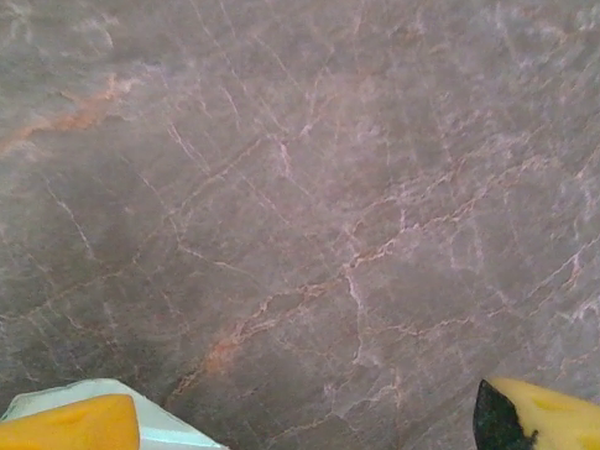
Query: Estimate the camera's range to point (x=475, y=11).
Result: 22.2 cm.
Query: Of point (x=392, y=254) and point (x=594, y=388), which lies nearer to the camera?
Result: Point (x=392, y=254).
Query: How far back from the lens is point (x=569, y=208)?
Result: 25.7 cm.
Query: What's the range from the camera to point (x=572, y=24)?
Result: 24.6 cm.
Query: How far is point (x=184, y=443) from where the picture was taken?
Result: 18.6 cm.
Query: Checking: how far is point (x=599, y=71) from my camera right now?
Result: 25.7 cm.
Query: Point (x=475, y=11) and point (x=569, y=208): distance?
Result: 11.4 cm.
